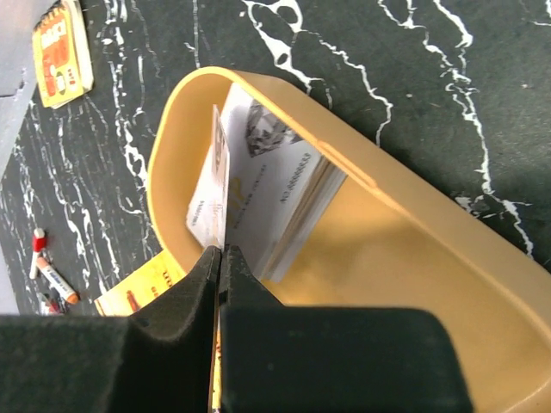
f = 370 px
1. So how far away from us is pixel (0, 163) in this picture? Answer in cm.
58.2 cm
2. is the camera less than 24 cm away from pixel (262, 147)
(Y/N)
Y
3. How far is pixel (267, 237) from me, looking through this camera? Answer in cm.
17.3 cm
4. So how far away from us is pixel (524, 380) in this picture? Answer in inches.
5.3 in
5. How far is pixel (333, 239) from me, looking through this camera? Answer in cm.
17.3 cm
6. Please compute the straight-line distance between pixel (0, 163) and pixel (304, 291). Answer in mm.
629 mm
